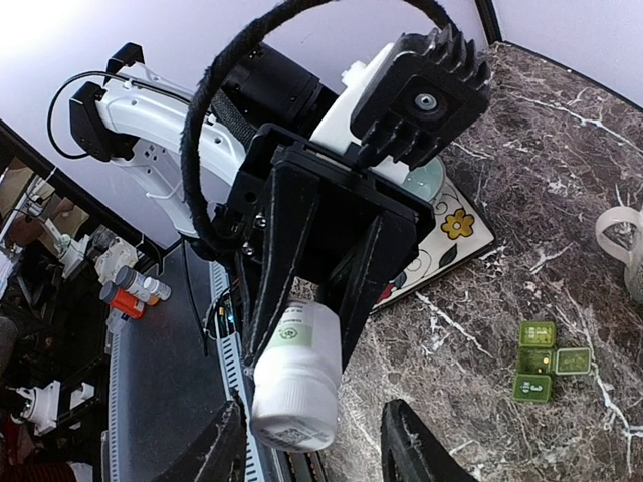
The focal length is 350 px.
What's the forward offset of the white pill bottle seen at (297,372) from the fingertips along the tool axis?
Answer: 0.6 centimetres
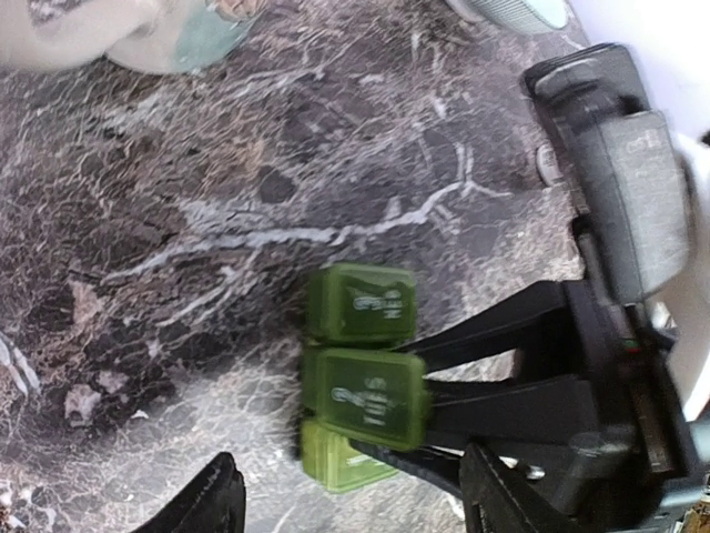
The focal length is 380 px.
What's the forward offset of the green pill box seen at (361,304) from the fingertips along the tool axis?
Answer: 5.6 centimetres
